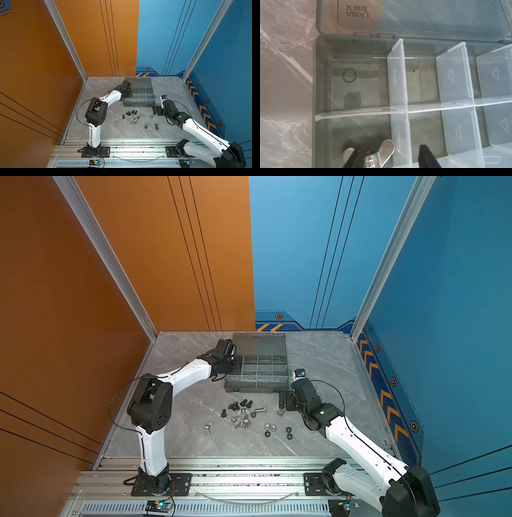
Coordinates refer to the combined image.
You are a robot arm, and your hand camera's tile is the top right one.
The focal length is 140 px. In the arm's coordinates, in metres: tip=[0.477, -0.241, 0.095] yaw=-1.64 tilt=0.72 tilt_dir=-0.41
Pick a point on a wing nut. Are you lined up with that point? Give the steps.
Wing nut: at (378, 158)
Spot straight below the gripper: (372, 133)
Error right in the image ~ 0.002 m
Error up in the image ~ -0.019 m
Image right, in the arm's axes = (cos(yaw), sin(yaw)) = (cos(-1.64), sin(-1.64)) = (-0.069, -0.998)
Image up, in the arm's axes = (-sin(yaw), cos(yaw)) = (0.998, -0.069)
Move = error right * image right + error up * image up = 0.002 * (-0.069, -0.998) + (-0.019) * (0.998, -0.069) = (-0.019, -0.001) m
Goal = tip + move = (0.477, -0.241) + (-0.019, -0.001) = (0.458, -0.242) m
Distance to move = sqrt((-0.019)**2 + (-0.001)**2) = 0.019 m
Lined up (within 0.02 m)? 0.019 < 0.02, so yes
